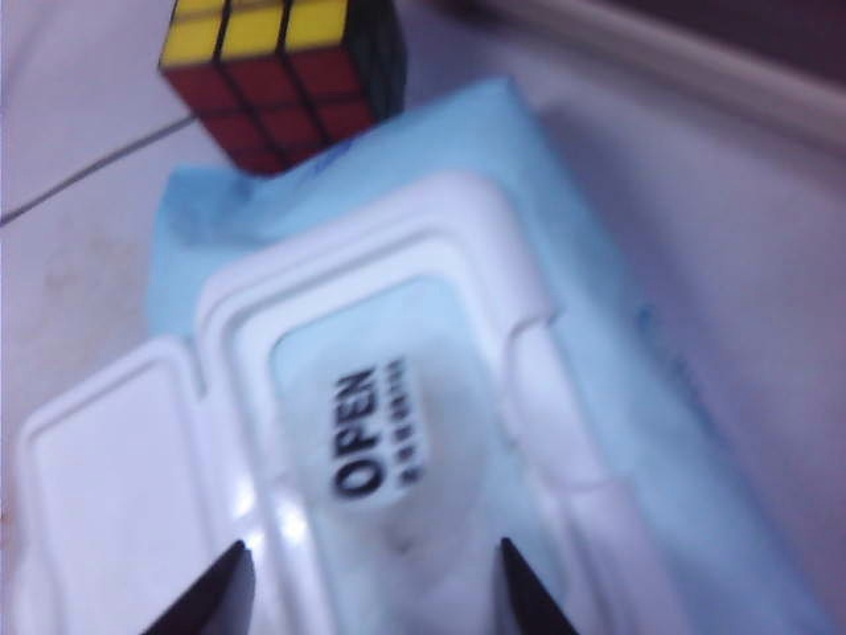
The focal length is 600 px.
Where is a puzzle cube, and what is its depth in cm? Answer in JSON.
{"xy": [286, 78], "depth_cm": 17.3}
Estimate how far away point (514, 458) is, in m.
0.122
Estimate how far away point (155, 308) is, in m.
0.158
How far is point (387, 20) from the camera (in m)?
0.204
